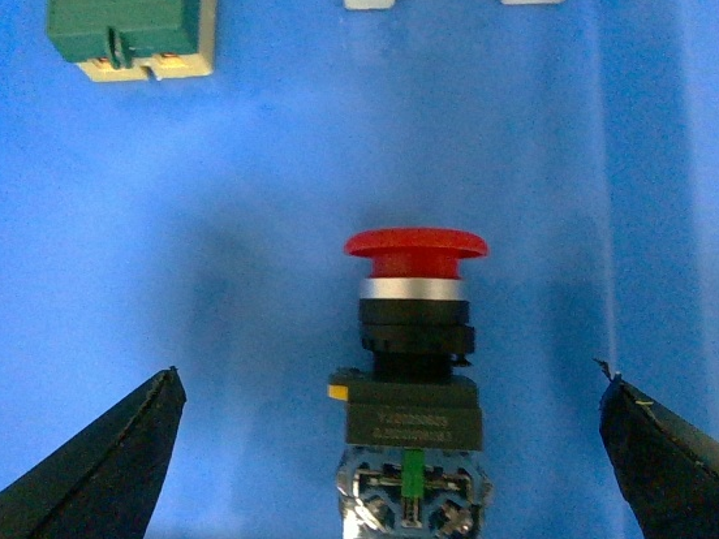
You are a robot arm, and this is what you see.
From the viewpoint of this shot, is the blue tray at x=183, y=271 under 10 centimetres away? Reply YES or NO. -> NO
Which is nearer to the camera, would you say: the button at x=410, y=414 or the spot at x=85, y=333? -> button at x=410, y=414
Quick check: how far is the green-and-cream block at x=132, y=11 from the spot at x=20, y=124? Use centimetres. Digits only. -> 6.9
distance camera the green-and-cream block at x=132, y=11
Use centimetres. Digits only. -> 15.6
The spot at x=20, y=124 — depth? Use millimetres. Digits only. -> 187
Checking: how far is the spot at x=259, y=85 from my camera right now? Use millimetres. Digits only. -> 184
